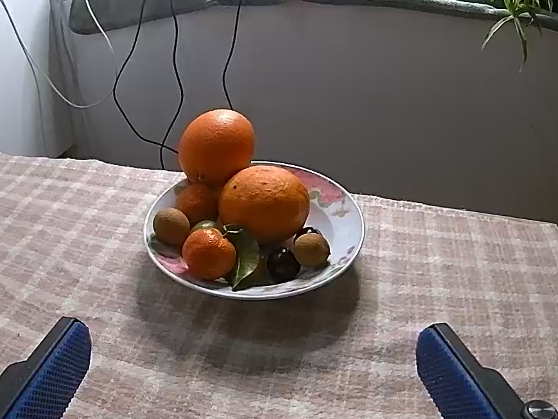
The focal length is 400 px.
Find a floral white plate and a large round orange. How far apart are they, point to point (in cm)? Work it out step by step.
Floral white plate: pixel (335, 213), depth ~ 33.8 cm
Large round orange: pixel (217, 142), depth ~ 32.6 cm
Offset across the image ~ 11.7 cm
Depth offset = 33.8 - 32.6 = 1.2 cm
Distance = sqrt(offset across the image**2 + depth offset**2) = sqrt(11.7**2 + 1.2**2) = 11.8 cm
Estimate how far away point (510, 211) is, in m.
0.662
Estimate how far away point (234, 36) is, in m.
0.603
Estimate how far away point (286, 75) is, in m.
0.632
